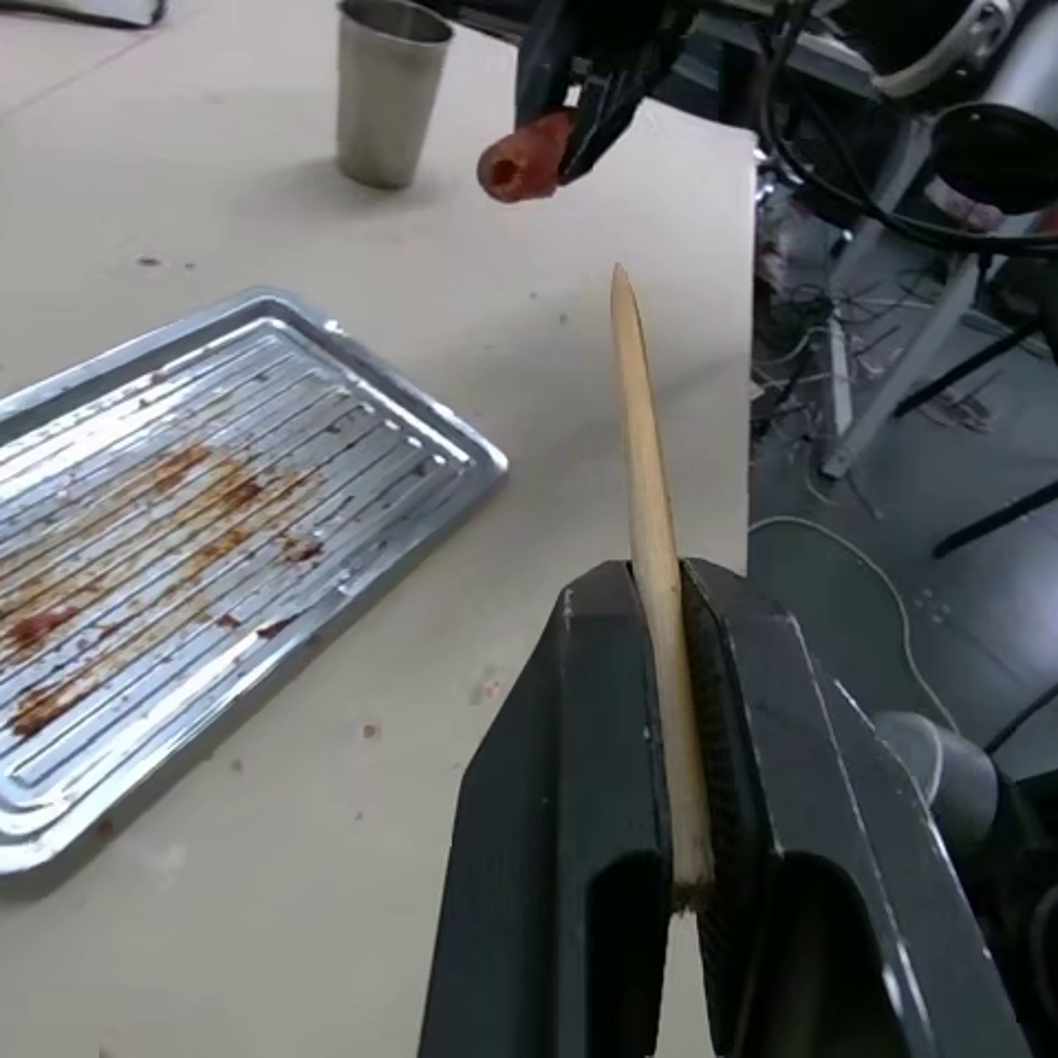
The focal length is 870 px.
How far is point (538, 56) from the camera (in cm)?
30.0
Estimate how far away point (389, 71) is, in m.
0.440
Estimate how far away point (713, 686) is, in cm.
7.4
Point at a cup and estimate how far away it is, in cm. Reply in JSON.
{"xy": [391, 89], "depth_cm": 44.7}
